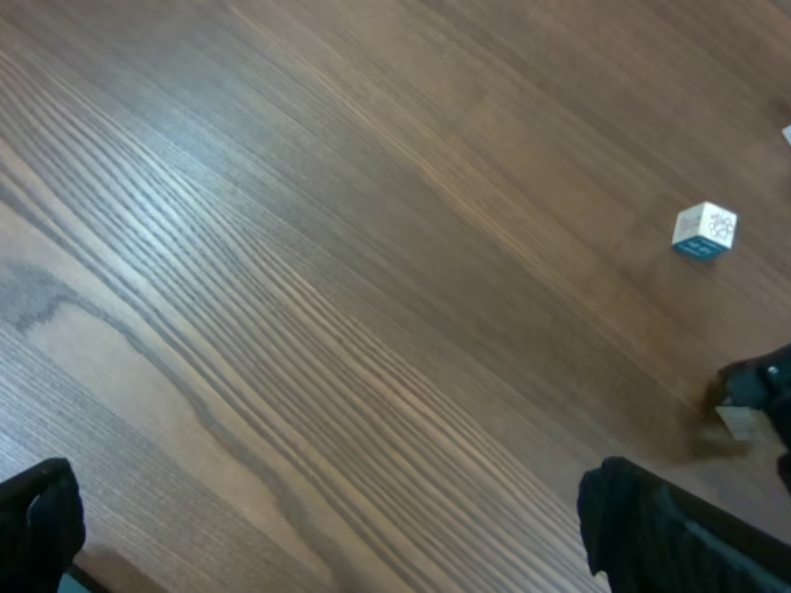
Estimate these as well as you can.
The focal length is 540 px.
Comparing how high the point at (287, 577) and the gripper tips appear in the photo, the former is lower.
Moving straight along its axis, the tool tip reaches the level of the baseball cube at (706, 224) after 32.9 centimetres.
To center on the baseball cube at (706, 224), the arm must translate right.
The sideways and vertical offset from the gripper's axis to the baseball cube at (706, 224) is 28.7 centimetres right and 5.9 centimetres down.
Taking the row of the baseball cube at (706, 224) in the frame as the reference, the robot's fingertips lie below it.
